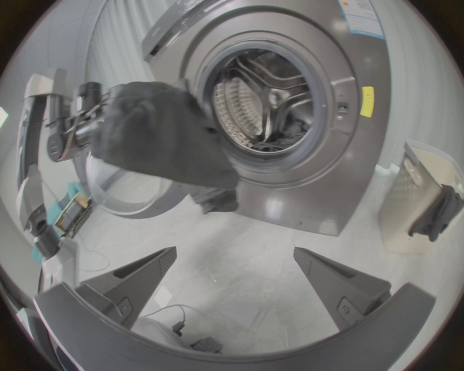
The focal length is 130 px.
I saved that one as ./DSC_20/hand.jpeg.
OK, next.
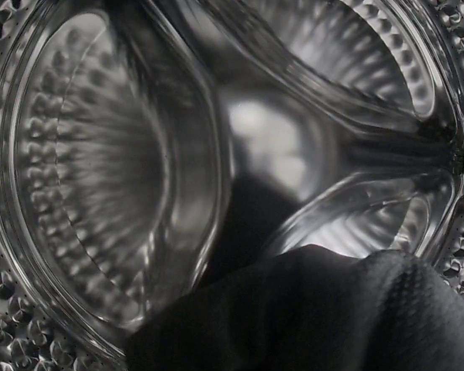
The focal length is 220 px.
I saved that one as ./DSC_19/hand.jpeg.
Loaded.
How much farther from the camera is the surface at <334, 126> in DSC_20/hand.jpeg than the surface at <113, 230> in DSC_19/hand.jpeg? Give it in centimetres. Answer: 2.5 centimeters
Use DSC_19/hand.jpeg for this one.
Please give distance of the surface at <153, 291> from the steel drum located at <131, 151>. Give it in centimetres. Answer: 10.9 centimeters
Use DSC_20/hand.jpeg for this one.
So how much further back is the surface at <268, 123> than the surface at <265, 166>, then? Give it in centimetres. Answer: 16.5 centimeters
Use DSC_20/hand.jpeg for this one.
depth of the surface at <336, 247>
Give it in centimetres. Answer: 36.0 centimeters
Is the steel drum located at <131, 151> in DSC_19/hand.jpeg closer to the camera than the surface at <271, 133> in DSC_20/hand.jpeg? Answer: yes
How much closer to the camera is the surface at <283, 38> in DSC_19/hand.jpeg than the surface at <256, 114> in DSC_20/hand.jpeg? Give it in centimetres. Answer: 38.3 centimeters
